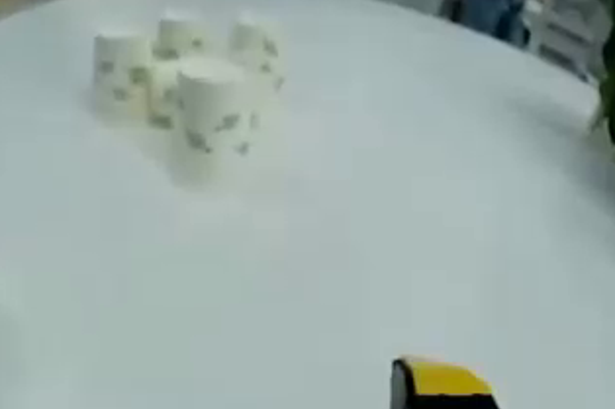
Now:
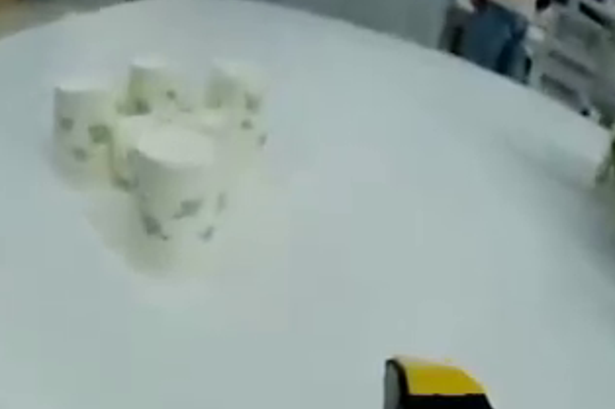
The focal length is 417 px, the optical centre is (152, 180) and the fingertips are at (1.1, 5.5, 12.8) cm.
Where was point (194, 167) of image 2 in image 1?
[232, 84]
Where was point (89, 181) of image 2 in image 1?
[126, 120]
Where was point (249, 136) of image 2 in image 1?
[268, 78]
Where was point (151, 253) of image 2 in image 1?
[194, 168]
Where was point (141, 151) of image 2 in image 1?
[185, 74]
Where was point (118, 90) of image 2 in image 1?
[152, 38]
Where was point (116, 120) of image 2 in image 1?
[153, 63]
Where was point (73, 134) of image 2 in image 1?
[113, 75]
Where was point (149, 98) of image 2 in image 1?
[178, 47]
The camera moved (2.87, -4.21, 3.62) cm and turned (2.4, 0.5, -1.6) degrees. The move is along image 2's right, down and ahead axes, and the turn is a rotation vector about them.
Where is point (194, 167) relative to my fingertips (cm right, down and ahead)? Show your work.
Match in image 1: (232, 84)
Lens distortion: small
Corrected for the turn = (232, 84) rotated by (-2.4, -0.5, 1.6) degrees = (230, 105)
Shift in y = 105 − 167 = -62 px
Pixels from centre = 105 − 180 = -75 px
Depth = (focal length × move down − pixels from centre × move ahead) ÷ shift = (417 × (-4.21) − (-75) × 3.62) ÷ (-62) = (-1755.57 − (-271.5)) ÷ (-62) = -1484.07 ÷ (-62) = 23.9 cm
Right of the camera = (x − centre x) × depth ÷ focal length = (194 − 152) × 23.9 ÷ 417 = 2.4 cm
Down from the camera = (y − centre y) × depth ÷ focal length = (167 − 180) × 23.9 ÷ 417 = -0.7 cm
Offset = (right, down, depth) − fingertips = (2.4, -0.7, 23.9) − (1.1, 5.5, 12.8) = (1.3, -6.2, 11.1) cm
Is that point where the fingertips would close? no
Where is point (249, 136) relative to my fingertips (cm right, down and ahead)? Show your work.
Match in image 1: (268, 78)
Lens distortion: too large to triangulate
Estimated depth ≈ 35.6 cm
Right of the camera ≈ 8.5 cm
Down from the camera ≈ -3.9 cm
Offset = (right, down, depth) − fingertips = (8.5, -3.9, 35.6) − (1.1, 5.5, 12.8) = (7.4, -9.4, 22.8) cm
Is that point where the fingertips would close? no
